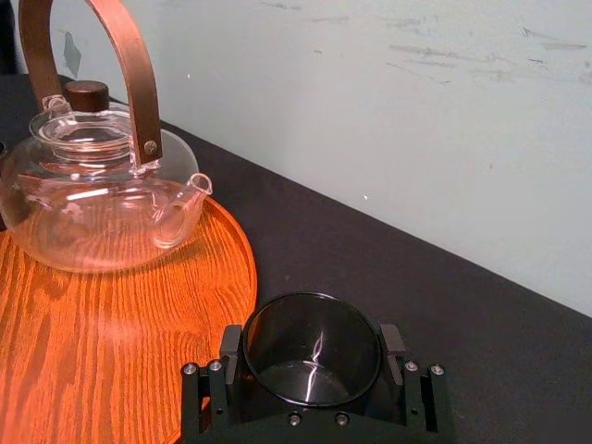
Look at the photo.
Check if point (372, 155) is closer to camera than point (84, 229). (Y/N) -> N
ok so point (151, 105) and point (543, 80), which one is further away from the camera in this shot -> point (543, 80)
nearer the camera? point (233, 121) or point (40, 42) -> point (40, 42)
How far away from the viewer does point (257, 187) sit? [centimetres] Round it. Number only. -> 42
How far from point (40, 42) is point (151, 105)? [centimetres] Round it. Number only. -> 12
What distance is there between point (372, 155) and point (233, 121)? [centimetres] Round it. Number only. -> 20
